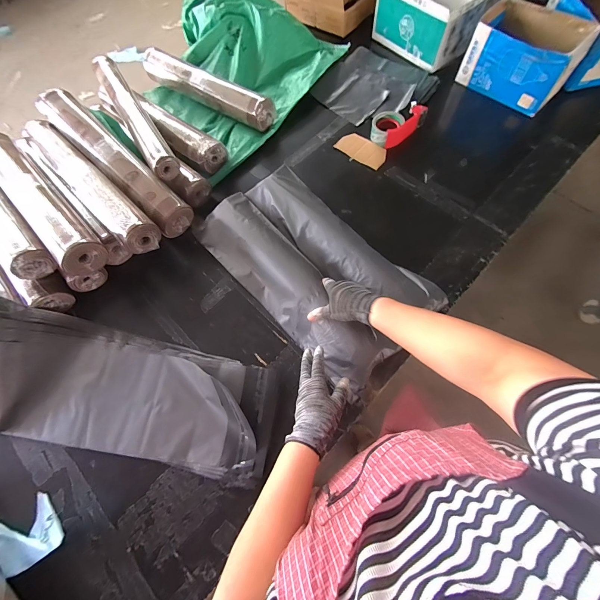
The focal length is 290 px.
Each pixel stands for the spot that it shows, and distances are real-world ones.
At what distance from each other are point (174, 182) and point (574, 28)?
124.0 centimetres

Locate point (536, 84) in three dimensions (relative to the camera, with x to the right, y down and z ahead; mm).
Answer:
(694, -631, 848)

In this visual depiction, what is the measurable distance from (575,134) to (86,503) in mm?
1572

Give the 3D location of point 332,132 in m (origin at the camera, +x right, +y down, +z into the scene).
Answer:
(0.104, -0.540, 0.933)

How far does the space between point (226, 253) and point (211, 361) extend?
269mm

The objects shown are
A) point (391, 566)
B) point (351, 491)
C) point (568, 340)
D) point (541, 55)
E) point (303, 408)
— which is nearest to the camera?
point (391, 566)

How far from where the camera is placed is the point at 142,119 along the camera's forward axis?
0.800 meters

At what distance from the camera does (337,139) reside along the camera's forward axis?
0.921 meters

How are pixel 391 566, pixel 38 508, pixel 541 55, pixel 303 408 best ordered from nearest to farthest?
pixel 391 566 → pixel 303 408 → pixel 38 508 → pixel 541 55

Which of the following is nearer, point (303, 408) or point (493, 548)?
point (493, 548)

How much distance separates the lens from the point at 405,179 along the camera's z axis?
0.842 metres

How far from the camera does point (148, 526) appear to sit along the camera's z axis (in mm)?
552

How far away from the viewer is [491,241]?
76.1 centimetres

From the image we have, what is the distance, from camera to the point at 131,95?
33.06 inches

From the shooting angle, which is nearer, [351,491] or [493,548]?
[493,548]

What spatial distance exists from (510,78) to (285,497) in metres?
1.247

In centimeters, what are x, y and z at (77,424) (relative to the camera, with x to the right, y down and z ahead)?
(-47.2, 26.4, 61.5)

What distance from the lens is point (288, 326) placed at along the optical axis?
67.2 centimetres

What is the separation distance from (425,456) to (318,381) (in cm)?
22.6

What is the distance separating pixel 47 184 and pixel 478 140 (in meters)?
1.330

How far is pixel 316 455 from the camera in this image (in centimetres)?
42.7

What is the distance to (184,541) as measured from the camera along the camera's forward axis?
1.777ft

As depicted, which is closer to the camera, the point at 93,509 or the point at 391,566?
the point at 391,566
